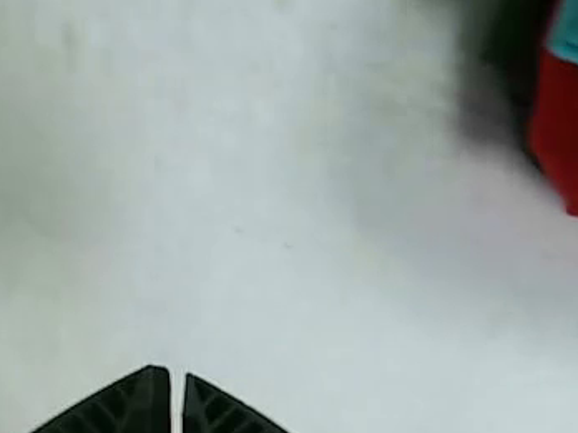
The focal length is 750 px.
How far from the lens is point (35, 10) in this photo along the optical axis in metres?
0.170

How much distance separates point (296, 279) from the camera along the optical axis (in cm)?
18.1

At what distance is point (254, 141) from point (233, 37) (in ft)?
0.081

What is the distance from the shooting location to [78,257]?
170mm

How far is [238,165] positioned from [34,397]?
7.3 cm

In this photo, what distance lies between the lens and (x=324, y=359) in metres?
0.182

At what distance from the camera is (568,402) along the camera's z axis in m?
0.196

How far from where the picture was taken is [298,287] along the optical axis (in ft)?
0.595

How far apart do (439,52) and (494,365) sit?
78 millimetres

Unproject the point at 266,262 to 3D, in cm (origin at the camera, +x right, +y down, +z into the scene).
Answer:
(-0.5, 1.1, 18.0)

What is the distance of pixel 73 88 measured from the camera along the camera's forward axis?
171mm

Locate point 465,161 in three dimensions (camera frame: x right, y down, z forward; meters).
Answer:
(0.043, -0.013, 0.191)

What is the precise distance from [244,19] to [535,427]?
0.124 meters

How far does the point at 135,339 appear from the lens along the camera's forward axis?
0.172m

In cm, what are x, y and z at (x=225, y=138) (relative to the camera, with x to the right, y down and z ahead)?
(-1.5, -1.8, 17.8)

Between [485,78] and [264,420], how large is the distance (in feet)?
0.365

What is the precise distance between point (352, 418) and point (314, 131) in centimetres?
7.1

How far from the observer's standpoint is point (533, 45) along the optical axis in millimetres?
194
